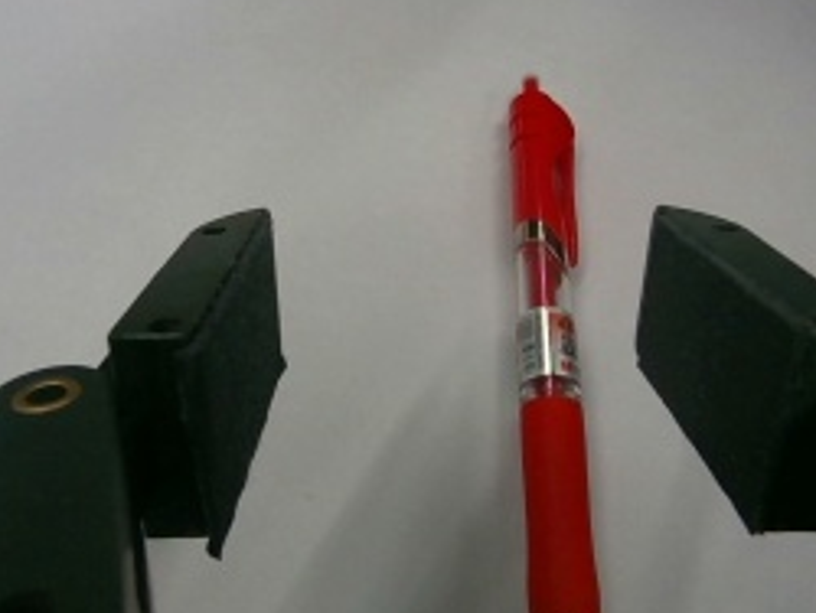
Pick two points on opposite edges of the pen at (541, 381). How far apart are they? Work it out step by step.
Physical size ~ 1.0 cm
Opposite edges: (521, 383), (577, 380)
Size in the image = sqrt((577 - 521)**2 + (383 - 380)**2) = 56 px
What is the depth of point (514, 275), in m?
0.158
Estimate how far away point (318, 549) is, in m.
0.123
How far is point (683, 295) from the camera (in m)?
0.093
